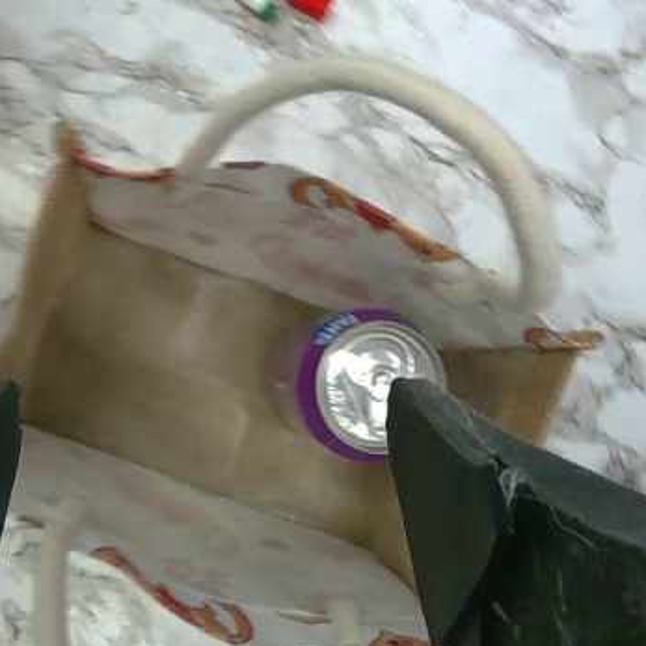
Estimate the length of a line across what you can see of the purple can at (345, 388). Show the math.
Real span ≈ 6.2 cm
Edge pixels: (309, 433), (403, 318)
Apparent span = √((403 − 309)² + (433 − 318)²) = 149 px
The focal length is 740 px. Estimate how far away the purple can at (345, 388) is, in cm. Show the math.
Distance = focal length × real span ÷ apparent span = 740 × 6.2 ÷ 149 = 30.8 cm
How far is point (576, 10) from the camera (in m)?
0.445
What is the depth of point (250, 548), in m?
0.339
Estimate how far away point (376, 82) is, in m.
0.177
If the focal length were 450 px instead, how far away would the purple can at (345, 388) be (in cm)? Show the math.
Distance = focal length × real span ÷ apparent span = 450 × 6.2 ÷ 149 = 18.7 cm
